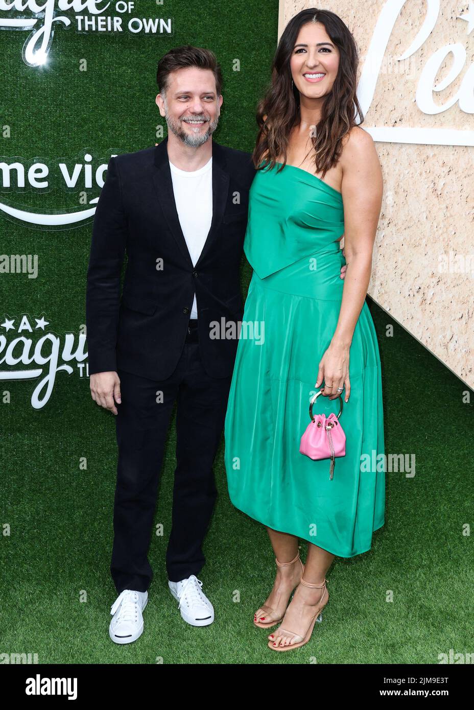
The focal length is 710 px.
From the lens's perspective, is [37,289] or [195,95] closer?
[195,95]

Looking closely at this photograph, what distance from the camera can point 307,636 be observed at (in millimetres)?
3037

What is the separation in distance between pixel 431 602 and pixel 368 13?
108 inches

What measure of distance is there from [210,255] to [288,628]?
161 centimetres

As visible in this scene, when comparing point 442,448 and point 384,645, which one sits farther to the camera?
point 442,448

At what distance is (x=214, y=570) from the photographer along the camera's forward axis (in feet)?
11.7

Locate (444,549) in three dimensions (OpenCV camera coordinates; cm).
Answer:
(111, 104, 378)

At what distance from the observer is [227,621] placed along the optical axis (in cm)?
319

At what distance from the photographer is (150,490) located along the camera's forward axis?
10.0ft

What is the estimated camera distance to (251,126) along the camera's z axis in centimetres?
341

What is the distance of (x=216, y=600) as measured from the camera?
335 centimetres

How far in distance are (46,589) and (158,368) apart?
1355 mm

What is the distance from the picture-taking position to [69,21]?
3.17 metres

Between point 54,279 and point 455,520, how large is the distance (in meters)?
2.44

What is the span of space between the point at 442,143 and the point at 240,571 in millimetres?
2269

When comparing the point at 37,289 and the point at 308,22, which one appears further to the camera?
the point at 37,289

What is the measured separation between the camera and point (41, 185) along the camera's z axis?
326cm

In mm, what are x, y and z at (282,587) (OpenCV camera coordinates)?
(202, 1038, 3158)

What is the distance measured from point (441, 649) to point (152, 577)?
53.8 inches

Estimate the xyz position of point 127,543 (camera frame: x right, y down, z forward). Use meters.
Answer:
(-0.48, 0.83, 3.10)

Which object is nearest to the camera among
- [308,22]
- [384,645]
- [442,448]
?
[308,22]

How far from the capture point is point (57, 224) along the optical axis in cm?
330

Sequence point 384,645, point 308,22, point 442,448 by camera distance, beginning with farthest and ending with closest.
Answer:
point 442,448
point 384,645
point 308,22
